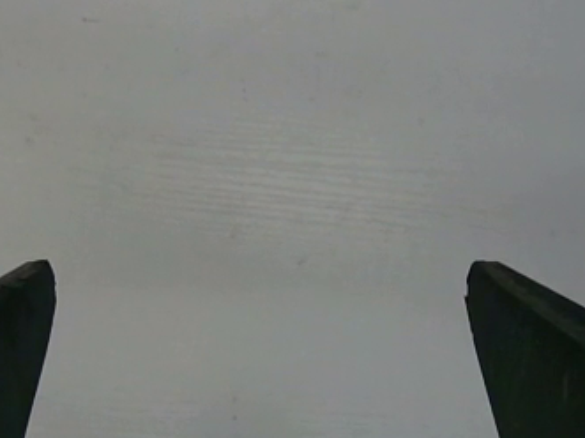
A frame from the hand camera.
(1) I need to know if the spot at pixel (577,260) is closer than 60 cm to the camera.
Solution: yep
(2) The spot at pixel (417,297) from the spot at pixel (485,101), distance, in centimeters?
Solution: 11.6 cm
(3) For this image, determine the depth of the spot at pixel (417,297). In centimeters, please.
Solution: 37.4 cm
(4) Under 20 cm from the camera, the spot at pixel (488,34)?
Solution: nope
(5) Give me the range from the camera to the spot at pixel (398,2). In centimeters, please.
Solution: 39.2 cm
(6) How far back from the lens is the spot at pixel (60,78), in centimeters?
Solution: 37.2 cm
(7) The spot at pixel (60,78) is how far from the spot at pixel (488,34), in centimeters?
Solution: 24.2 cm
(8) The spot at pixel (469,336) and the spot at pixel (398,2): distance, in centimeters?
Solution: 18.9 cm
